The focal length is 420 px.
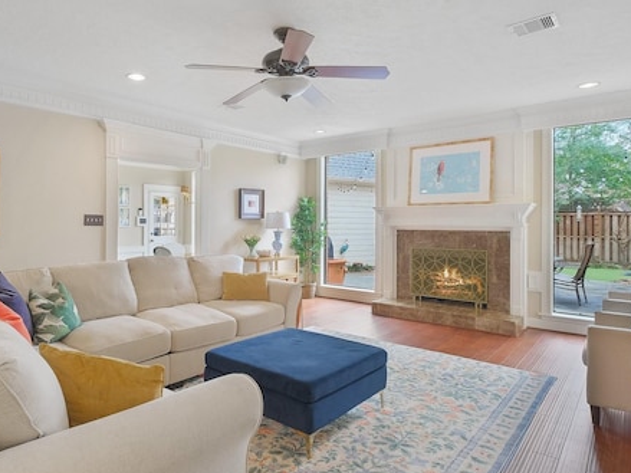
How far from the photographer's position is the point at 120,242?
20.8 ft

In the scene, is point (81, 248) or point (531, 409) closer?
point (531, 409)

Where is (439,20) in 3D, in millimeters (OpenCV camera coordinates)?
(763, -1349, 2626)

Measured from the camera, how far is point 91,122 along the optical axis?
406 centimetres

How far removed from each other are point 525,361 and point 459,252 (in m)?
1.77

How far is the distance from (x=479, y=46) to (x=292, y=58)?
1465 millimetres

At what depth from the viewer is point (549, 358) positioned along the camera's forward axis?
13.2 ft

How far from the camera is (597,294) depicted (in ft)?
16.1

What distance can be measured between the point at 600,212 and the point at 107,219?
5216mm

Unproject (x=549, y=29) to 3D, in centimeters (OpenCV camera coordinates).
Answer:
(150, -134, 279)

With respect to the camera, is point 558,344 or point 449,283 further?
point 449,283

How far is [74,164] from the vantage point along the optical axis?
394 cm

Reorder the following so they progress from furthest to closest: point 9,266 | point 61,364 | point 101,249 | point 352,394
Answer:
point 101,249 → point 9,266 → point 352,394 → point 61,364

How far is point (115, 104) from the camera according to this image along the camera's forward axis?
418 cm

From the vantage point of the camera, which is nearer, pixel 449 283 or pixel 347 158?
pixel 449 283

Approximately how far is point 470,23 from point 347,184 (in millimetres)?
4118

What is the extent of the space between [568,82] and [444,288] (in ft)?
8.78

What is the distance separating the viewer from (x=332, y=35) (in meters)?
2.77

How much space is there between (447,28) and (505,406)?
8.29ft

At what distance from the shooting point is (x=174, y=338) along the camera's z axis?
3.01 m

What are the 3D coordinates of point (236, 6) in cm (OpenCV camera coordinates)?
(-46, -134, 235)

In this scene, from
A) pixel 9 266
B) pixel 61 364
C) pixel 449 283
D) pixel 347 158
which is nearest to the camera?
pixel 61 364

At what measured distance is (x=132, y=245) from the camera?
650 centimetres
